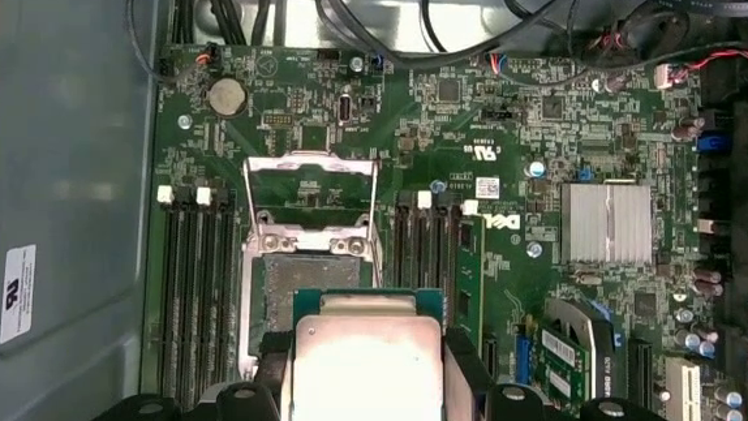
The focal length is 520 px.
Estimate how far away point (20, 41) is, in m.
0.158
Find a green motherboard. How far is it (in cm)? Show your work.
Location: (491, 166)
Edges: (151, 225), (697, 232)
Span in the image = sqrt((697 - 151)^2 + (232 - 225)^2) = 546 px
Actual span ≈ 29.9 cm
Distance from the camera = focal length * actual span / span in the image = 520 * 29.9 / 546 = 28.5 cm
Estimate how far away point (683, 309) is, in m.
0.277
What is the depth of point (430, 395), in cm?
14.5
